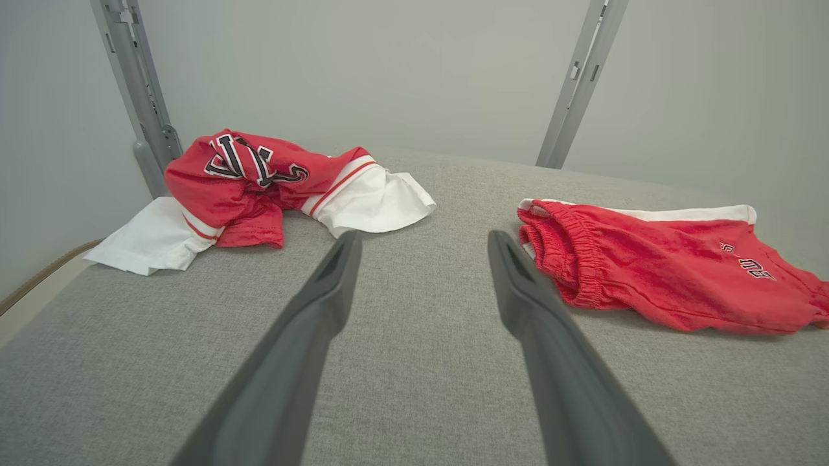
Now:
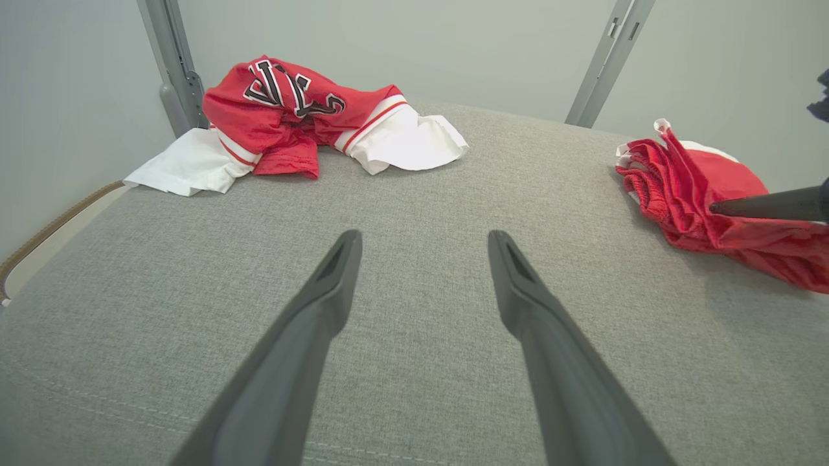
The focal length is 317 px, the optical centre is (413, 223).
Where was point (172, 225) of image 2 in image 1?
[128, 310]
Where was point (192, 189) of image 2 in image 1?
[150, 268]
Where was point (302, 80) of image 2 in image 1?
[264, 152]
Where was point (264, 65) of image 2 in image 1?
[225, 139]
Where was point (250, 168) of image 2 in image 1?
[212, 242]
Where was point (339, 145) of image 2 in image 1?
[306, 209]
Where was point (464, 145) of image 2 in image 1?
[430, 203]
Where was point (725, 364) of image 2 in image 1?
[703, 424]
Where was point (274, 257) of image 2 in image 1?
[233, 342]
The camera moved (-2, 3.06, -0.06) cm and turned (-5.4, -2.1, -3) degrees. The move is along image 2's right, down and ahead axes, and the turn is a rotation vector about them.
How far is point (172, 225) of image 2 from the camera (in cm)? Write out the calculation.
Match in image 1: (128, 310)
Lens distortion: too large to triangulate
Depth: about 24.4 cm
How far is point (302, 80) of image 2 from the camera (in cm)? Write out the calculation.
Match in image 1: (264, 152)
Lens distortion: small
Without the rotation = (264, 152) rotated by (5.4, 2.1, 3) degrees = (279, 114)
Parallax in y = 114 - 80 = 34 px
Pixels from centre = 114 - 223 = -109 px
Depth = (focal length * move down - pixels from centre * move ahead) / parallax = (317 * 3.06 - (-109) * (-0.06)) / 34 = (970.02 - 6.54) / 34 = 963.48 / 34 = 28.3 cm
